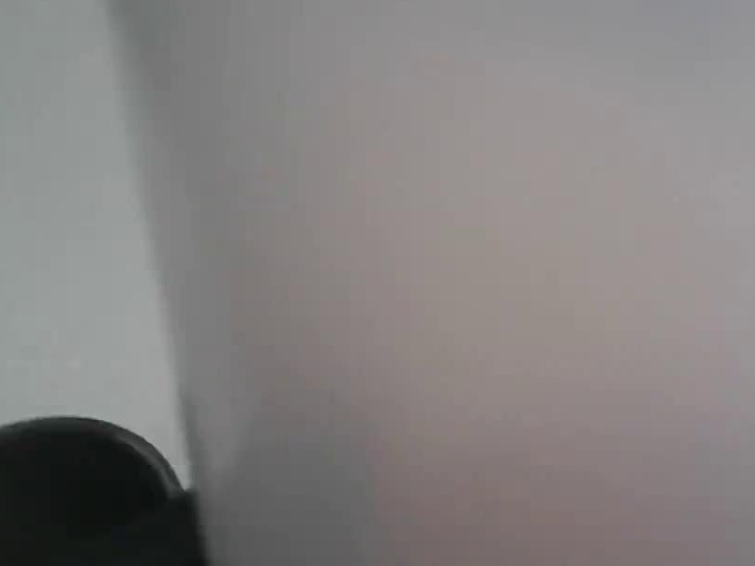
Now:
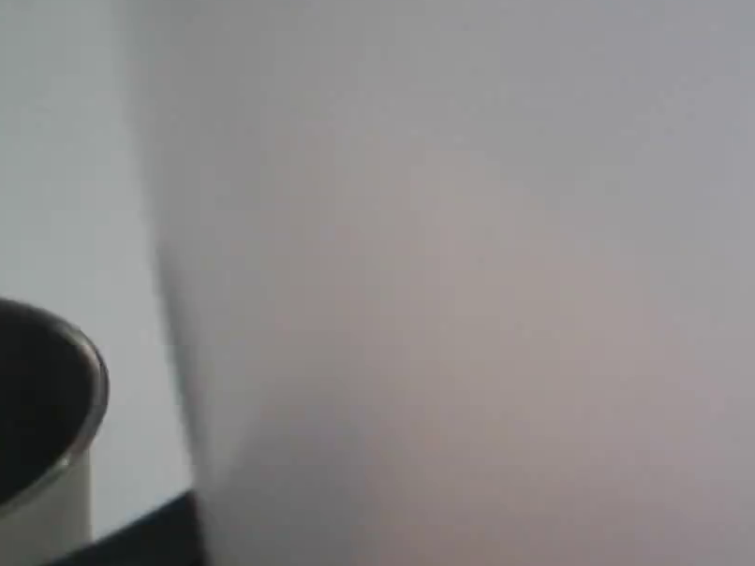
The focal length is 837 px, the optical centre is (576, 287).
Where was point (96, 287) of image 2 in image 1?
[152, 268]
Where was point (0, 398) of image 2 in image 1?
[111, 497]
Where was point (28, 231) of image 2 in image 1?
[66, 228]
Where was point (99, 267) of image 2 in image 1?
[145, 244]
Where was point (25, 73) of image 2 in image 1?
out of view
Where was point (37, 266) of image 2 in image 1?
[90, 263]
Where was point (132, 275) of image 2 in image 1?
[178, 243]
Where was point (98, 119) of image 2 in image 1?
[78, 77]
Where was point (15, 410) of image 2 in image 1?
[129, 503]
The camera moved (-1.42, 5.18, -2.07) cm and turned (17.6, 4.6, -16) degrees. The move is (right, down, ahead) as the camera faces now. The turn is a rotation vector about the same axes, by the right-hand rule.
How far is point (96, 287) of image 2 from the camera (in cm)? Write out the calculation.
Same point in image 1: (152, 268)
Lens distortion: small
Without the rotation = (152, 268) rotated by (-17.6, -4.6, 16) degrees = (42, 396)
Shift in y = 396 − 287 = 109 px
Pixels from centre = 396 − 287 = 109 px
Depth = (focal length × move down − pixels from centre × move ahead) / shift = (837 × 5.18 − 109 × (-2.07)) / 109 = (4335.66 − (-225.63)) / 109 = 4561.29 / 109 = 41.8 cm
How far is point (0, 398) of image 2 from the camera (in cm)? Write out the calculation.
Same point in image 1: (111, 497)
Lens distortion: small
Without the rotation = (111, 497) rotated by (-17.6, -4.6, 16) degrees = (-128, 640)
Shift in y = 640 − 398 = 242 px
Pixels from centre = 640 − 287 = 353 px
Depth = (focal length × move down − pixels from centre × move ahead) / shift = (837 × 5.18 − 353 × (-2.07)) / 242 = (4335.66 − (-730.71)) / 242 = 5066.37 / 242 = 20.9 cm
